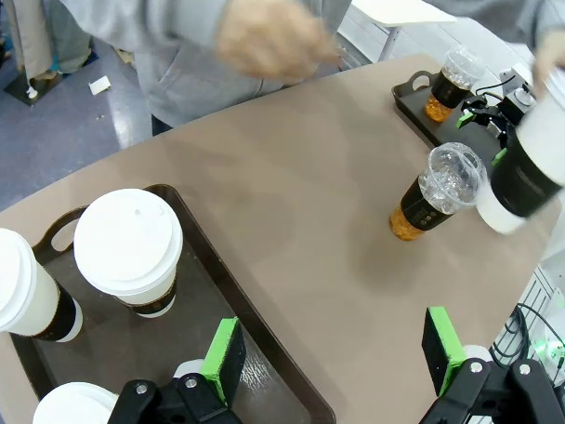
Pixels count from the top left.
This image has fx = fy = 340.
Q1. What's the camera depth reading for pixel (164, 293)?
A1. Roughly 30.5 centimetres.

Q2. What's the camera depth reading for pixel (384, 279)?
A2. Roughly 47.1 centimetres.

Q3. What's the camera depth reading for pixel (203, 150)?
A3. Roughly 51.0 centimetres.

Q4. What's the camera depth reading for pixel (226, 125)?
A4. Roughly 54.2 centimetres.

